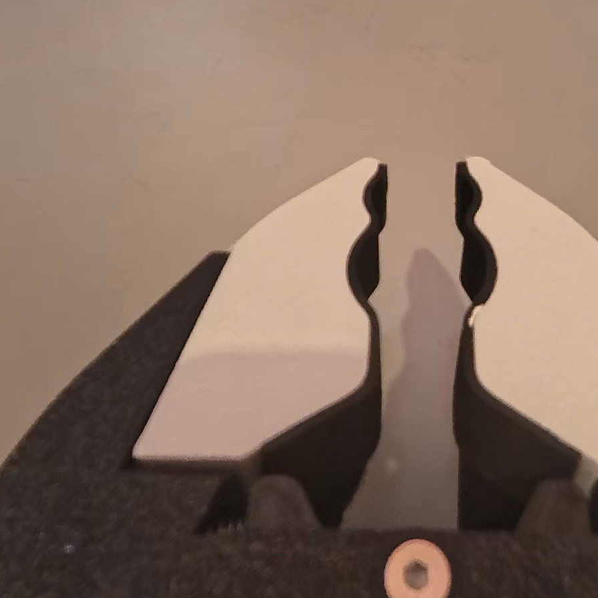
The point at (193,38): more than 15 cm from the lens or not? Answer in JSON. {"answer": true}
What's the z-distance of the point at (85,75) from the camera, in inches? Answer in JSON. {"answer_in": 10.9}
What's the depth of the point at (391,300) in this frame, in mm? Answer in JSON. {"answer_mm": 201}
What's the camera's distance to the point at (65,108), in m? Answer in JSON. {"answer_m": 0.270}
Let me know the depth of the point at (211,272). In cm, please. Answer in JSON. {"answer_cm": 9.6}
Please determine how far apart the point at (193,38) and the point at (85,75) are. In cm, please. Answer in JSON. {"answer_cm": 5.3}
